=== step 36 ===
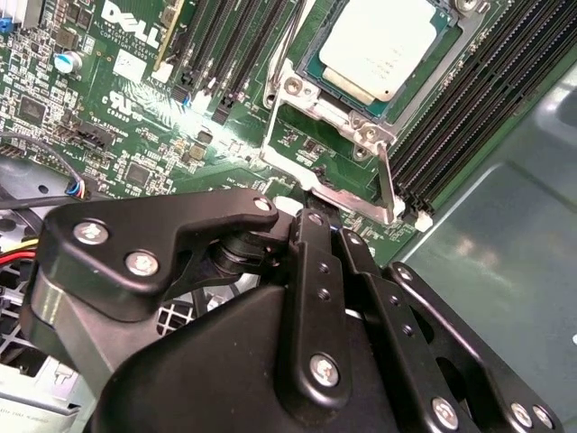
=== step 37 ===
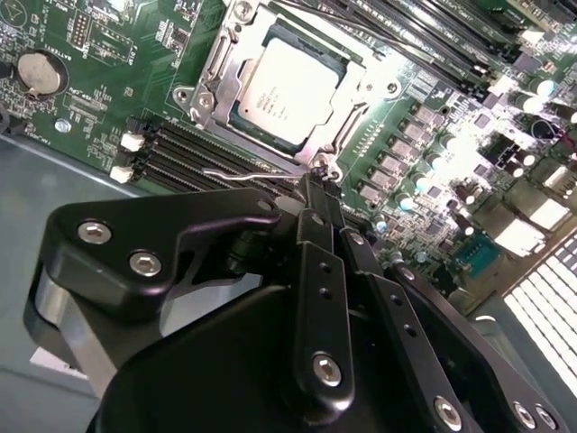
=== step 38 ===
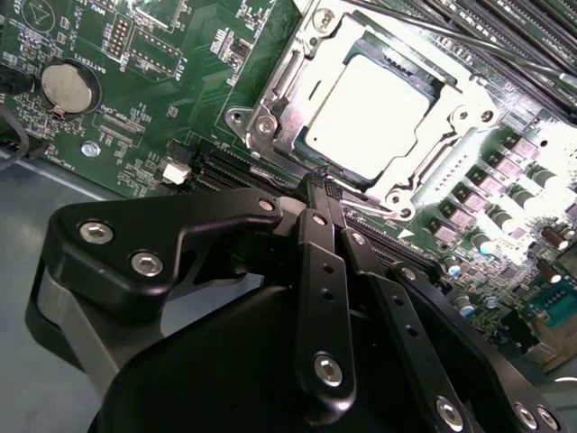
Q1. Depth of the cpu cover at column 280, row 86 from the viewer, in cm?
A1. roughly 14.3 cm

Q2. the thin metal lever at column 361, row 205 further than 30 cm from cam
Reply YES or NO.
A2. NO

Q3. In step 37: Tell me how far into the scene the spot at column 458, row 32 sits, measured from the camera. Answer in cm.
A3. roughly 16.8 cm

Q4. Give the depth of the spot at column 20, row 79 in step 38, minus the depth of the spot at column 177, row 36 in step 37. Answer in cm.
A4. -2.8 cm

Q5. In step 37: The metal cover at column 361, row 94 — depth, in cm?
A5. roughly 18.1 cm

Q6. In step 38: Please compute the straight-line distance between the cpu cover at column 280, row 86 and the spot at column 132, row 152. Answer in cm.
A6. roughly 7.6 cm

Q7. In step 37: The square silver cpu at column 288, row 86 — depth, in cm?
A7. roughly 17.6 cm

